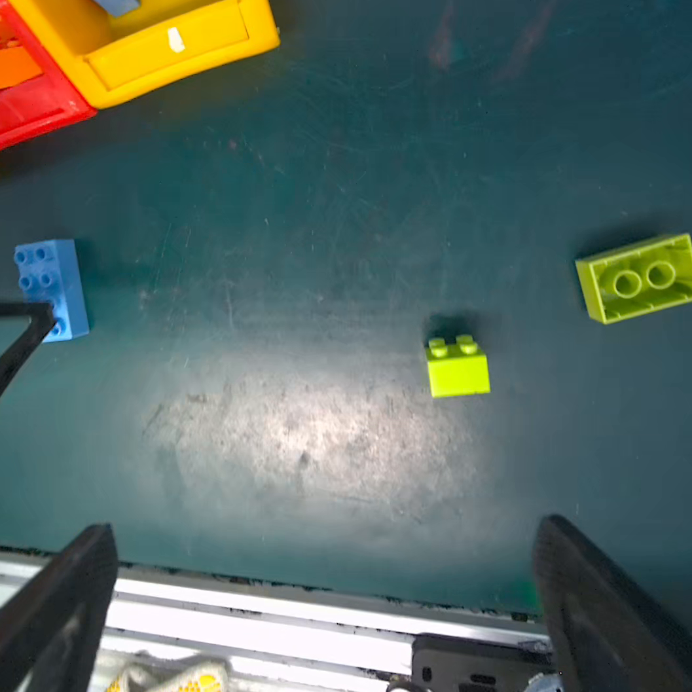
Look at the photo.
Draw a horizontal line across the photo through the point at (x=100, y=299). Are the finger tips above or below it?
below
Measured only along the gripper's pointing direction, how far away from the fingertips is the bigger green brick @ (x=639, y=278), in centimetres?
about 14.7 centimetres
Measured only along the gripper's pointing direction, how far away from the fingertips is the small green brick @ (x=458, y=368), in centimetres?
about 13.9 centimetres
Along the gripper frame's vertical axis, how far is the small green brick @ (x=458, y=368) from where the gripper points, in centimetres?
down 5.6 centimetres
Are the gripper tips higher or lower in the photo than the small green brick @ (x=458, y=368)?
lower
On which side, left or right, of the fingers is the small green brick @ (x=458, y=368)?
right
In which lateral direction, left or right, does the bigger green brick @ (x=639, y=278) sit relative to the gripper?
right
